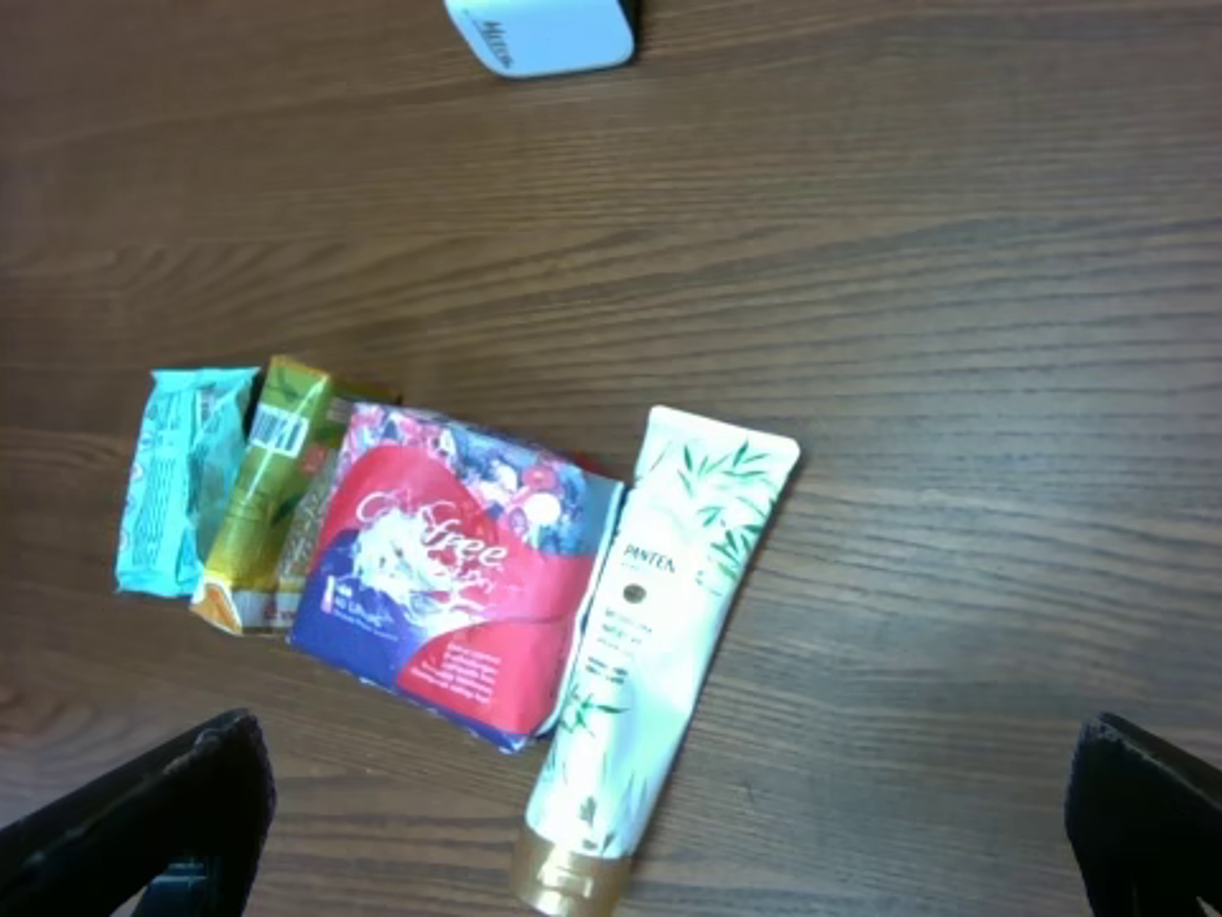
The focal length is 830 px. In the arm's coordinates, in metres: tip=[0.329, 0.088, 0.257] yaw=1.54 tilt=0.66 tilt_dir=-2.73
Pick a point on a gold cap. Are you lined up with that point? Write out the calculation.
Gold cap: pixel (566, 869)
Where the gripper would land if it went straight down: (866, 635)
Offset right in the picture ≈ -0.112 m
Offset up in the picture ≈ -0.090 m
Picture right, in the arm's axes = (cos(yaw), sin(yaw)) = (cos(1.54), sin(1.54)) = (0.031, 1.000)
Picture up, in the arm's axes = (-sin(yaw), cos(yaw)) = (-1.000, 0.031)
Move = offset right × picture right + offset up × picture up = -0.112 × (0.031, 1.000) + (-0.090) × (-1.000, 0.031) = (0.087, -0.115) m
Target = tip + move = (0.329, 0.088) + (0.087, -0.115) = (0.416, -0.027) m
Length of the move = √(0.087² + (-0.115)²) = 0.144 m
Lined up (within 0.02 m)? 0.144 ≥ 0.02, so no
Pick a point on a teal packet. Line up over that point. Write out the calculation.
Teal packet: pixel (194, 441)
Where the gripper would land if it went straight down: (866, 635)
Offset right in the picture ≈ -0.352 m
Offset up in the picture ≈ 0.094 m
Picture right, in the arm's axes = (cos(yaw), sin(yaw)) = (cos(1.54), sin(1.54)) = (0.031, 1.000)
Picture up, in the arm's axes = (-sin(yaw), cos(yaw)) = (-1.000, 0.031)
Move = offset right × picture right + offset up × picture up = -0.352 × (0.031, 1.000) + 0.094 × (-1.000, 0.031) = (-0.105, -0.349) m
Target = tip + move = (0.329, 0.088) + (-0.105, -0.349) = (0.224, -0.261) m
Length of the move = √((-0.105)² + (-0.349)²) = 0.364 m
Lined up before the move (within 0.02 m)? 0.364 ≥ 0.02, so no
